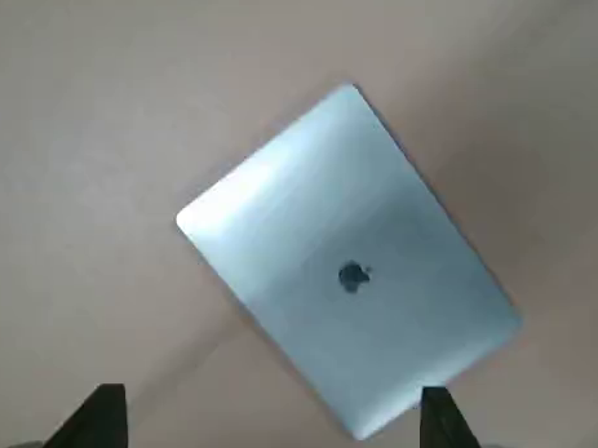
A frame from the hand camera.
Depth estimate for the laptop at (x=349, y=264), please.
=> About 50 cm
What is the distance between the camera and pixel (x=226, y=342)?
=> About 51 cm
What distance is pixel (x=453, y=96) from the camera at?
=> About 48 cm
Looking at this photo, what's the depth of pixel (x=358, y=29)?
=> About 46 cm
